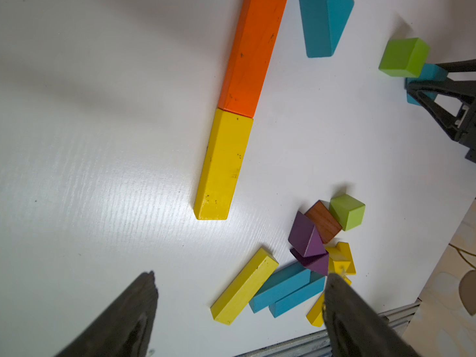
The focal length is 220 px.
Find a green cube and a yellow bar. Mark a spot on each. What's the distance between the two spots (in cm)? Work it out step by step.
Green cube: at (406, 52), depth ~ 22.5 cm
Yellow bar: at (246, 284), depth ~ 24.5 cm
Difference in the image plane ~ 28.7 cm
Depth difference = 24.5 - 22.5 = 2.0 cm
Distance = sqrt(difference in the image plane**2 + depth difference**2) = sqrt(28.7**2 + 2.0**2) = 28.8 cm
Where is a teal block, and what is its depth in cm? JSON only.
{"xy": [326, 2], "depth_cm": 16.1}
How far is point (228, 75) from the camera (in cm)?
16.7
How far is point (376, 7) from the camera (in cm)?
21.8
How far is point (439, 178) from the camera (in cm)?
41.7
